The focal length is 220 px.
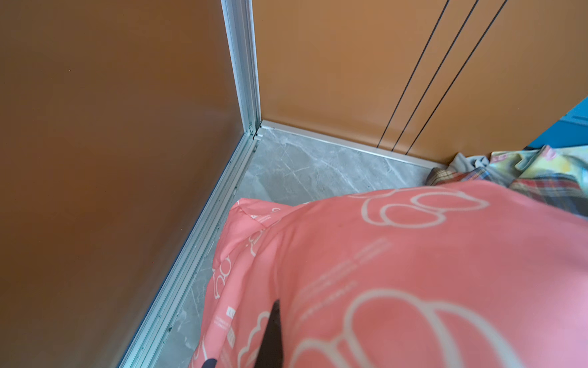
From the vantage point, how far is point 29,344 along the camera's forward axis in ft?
0.689

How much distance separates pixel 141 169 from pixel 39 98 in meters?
0.128

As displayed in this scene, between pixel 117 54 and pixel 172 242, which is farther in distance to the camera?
pixel 172 242

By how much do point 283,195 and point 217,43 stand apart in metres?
0.295

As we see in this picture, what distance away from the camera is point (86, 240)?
9.61 inches

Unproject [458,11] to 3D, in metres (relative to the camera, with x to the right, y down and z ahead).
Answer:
(0.256, -0.249, 0.348)

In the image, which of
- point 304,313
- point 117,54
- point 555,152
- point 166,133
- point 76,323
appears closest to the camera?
point 304,313

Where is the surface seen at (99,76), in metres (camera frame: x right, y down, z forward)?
(-0.192, -0.099, 0.220)

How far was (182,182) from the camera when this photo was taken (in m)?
0.396

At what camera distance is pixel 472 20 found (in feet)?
1.153

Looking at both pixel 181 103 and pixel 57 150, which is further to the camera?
pixel 181 103

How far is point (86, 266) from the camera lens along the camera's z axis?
0.818 feet

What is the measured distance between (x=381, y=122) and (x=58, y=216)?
56.3cm

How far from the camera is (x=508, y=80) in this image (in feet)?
1.306

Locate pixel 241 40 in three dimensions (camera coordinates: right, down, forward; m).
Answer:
(-0.105, -0.268, 0.450)

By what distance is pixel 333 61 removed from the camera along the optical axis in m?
0.456

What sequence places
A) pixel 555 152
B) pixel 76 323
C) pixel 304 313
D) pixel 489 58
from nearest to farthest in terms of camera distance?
pixel 304 313 → pixel 76 323 → pixel 489 58 → pixel 555 152

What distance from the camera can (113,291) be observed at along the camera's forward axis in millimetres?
294

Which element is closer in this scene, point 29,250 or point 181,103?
point 29,250

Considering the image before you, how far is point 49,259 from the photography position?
21.2cm

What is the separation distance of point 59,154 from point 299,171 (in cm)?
38.7

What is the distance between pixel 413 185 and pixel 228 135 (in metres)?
0.442

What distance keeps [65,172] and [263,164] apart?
0.346 metres
